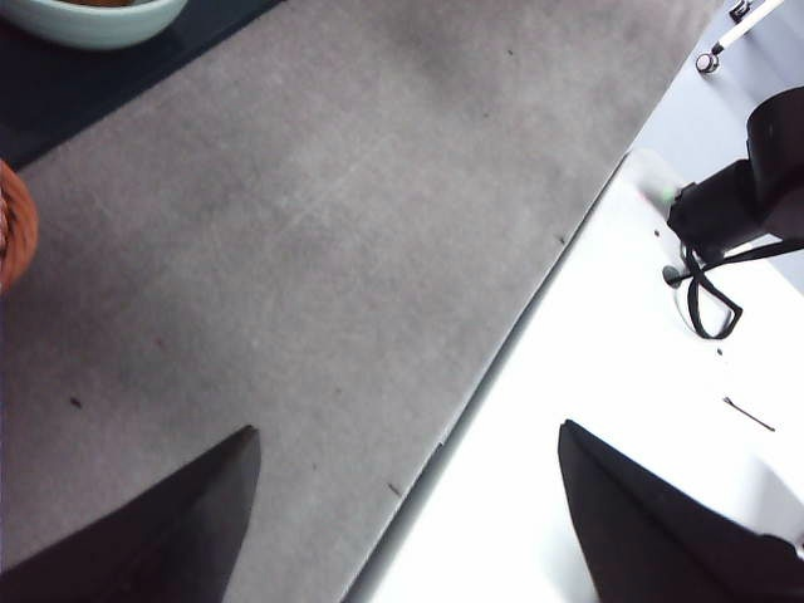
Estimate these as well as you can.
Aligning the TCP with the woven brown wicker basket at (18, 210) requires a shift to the left.
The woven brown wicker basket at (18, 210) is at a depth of 21.0 cm.
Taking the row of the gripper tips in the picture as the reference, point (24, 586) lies below it.
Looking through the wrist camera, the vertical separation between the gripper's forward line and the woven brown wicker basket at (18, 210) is 2.9 cm up.
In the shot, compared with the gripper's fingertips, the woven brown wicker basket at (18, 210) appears higher.
